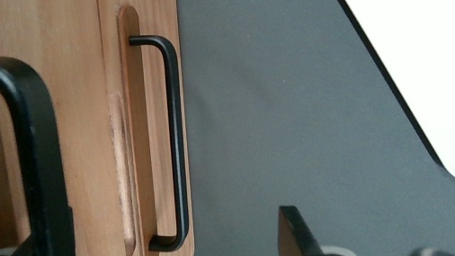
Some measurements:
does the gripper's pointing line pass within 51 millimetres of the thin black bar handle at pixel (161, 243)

No

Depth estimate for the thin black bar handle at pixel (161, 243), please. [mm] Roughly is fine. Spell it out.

Two hundred seventy-three millimetres

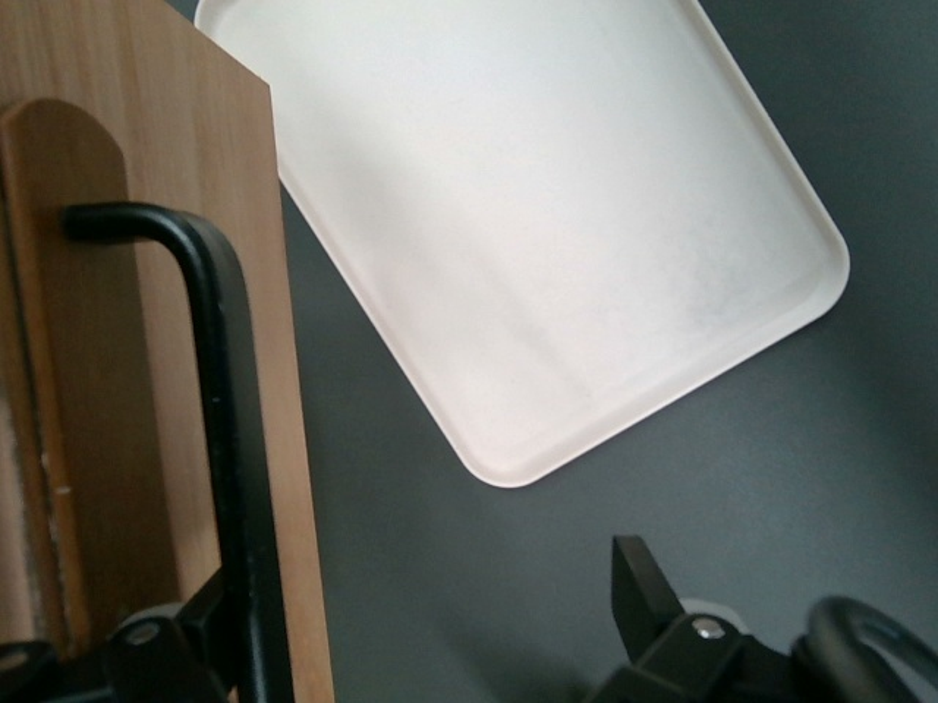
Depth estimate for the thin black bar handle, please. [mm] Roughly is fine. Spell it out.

One hundred eleven millimetres

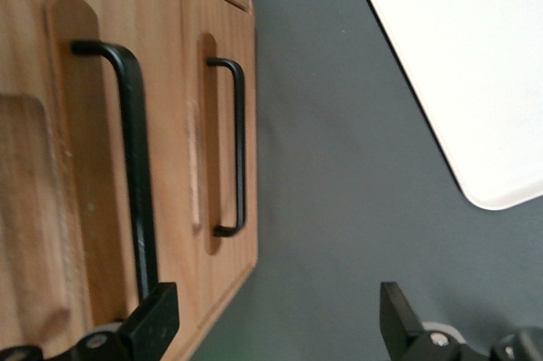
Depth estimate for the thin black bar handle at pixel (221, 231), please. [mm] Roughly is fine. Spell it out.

Three hundred forty-four millimetres

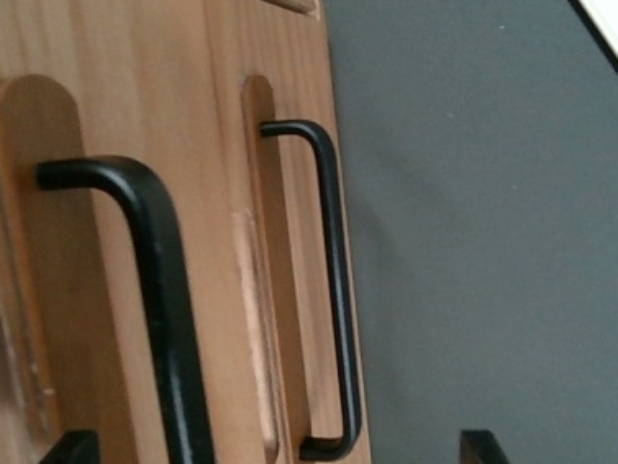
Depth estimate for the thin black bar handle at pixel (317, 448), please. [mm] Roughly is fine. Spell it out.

Three hundred sixteen millimetres

